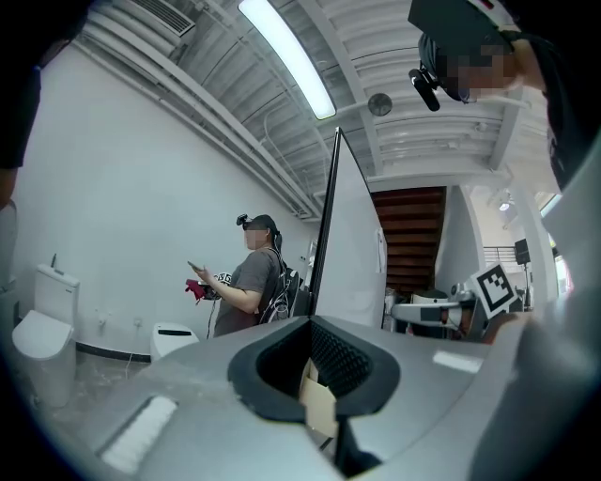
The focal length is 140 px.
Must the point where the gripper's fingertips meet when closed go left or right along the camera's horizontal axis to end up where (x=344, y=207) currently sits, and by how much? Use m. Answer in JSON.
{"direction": "right", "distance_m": 0.110}

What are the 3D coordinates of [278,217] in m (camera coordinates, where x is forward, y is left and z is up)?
(2.292, 0.398, 0.405)

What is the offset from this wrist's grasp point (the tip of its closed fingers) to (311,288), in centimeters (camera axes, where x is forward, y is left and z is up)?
(15.3, -0.9, -3.6)

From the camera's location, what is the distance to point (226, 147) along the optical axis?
4.570 feet

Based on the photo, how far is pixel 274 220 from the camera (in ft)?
7.26

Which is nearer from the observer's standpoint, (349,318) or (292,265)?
(349,318)

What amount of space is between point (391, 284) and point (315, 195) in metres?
2.34

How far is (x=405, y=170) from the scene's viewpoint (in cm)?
146.3

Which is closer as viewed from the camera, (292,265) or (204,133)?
(204,133)

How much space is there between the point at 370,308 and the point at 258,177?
1968 millimetres

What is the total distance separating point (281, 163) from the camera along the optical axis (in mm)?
1888

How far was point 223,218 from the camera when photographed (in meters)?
1.55

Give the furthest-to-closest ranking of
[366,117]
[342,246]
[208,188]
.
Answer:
[208,188] > [366,117] > [342,246]

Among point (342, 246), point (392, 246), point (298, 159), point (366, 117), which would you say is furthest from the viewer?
point (392, 246)

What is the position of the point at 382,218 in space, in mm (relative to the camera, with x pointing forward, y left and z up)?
(2090, -1287, 381)

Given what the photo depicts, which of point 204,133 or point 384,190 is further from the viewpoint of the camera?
point 384,190

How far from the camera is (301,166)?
1.94m

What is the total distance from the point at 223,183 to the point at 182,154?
23.30 inches

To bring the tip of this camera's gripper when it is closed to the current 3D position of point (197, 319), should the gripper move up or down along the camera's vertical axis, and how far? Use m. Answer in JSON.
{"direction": "down", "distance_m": 0.758}

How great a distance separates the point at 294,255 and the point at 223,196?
1512 millimetres

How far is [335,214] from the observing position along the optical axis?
0.34m

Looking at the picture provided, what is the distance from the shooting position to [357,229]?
477mm

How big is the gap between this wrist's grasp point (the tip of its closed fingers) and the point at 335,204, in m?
0.28

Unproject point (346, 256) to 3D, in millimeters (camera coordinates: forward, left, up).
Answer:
(378, -119, -38)

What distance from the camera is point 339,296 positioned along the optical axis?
0.34 metres

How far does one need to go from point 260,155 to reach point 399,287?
3.36 metres

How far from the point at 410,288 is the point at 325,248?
314.1 centimetres
